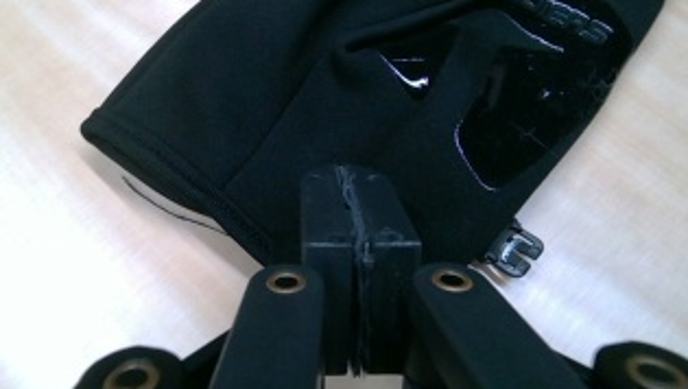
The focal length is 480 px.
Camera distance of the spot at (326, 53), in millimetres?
Approx. 121 millimetres
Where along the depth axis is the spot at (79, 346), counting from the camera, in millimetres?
Approx. 103 millimetres
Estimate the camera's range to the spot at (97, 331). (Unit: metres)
Approx. 0.104 metres
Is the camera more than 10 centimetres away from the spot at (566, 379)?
No
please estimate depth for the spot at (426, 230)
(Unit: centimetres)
Approx. 10.0 centimetres
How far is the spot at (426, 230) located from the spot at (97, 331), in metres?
Approx. 0.077 metres
